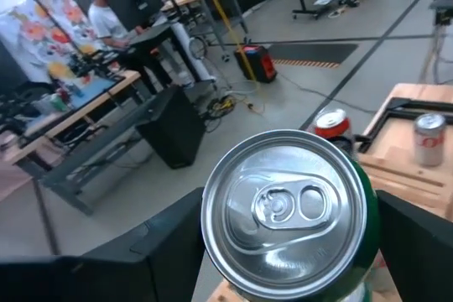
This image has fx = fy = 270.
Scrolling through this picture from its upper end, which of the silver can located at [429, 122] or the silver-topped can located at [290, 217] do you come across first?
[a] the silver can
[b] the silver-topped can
a

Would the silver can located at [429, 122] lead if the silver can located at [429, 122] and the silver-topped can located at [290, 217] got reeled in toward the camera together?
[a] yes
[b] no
b

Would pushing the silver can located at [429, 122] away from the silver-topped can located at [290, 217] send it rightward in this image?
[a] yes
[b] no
a

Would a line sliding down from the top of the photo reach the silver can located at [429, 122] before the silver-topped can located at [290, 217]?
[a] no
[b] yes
b

